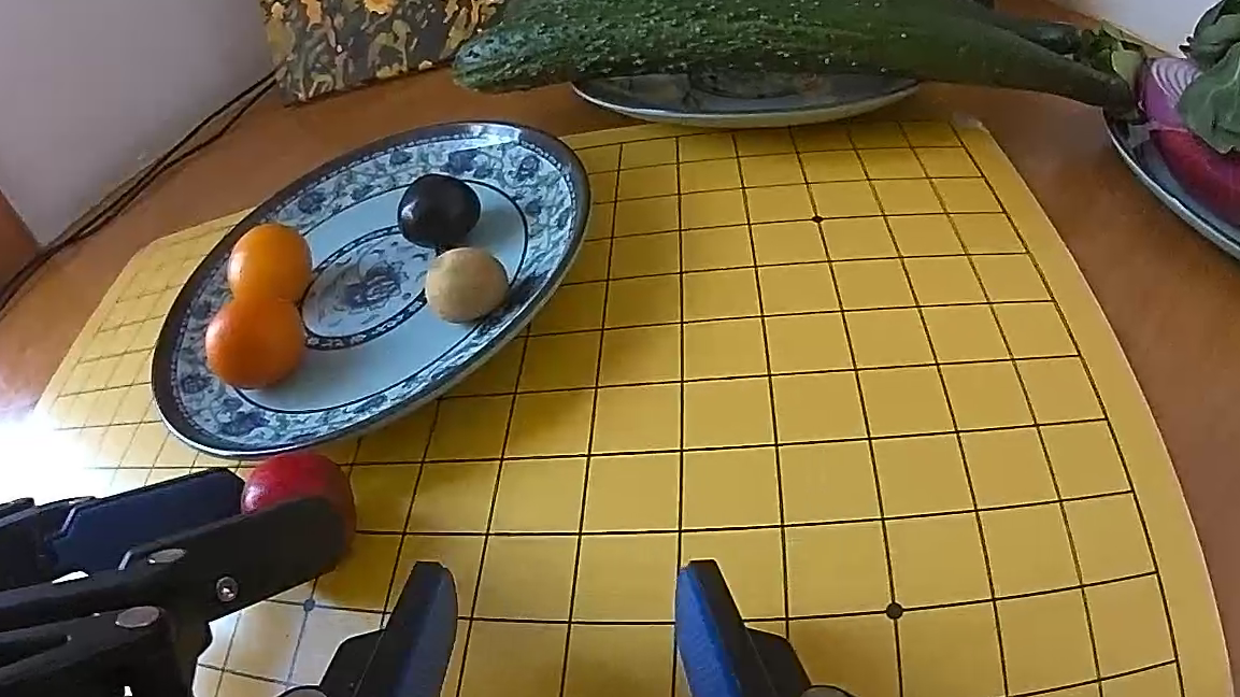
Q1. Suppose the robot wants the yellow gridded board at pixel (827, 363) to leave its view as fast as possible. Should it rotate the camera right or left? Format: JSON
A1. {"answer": "left"}

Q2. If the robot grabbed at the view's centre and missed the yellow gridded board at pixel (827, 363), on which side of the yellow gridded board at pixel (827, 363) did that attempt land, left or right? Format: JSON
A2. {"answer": "left"}

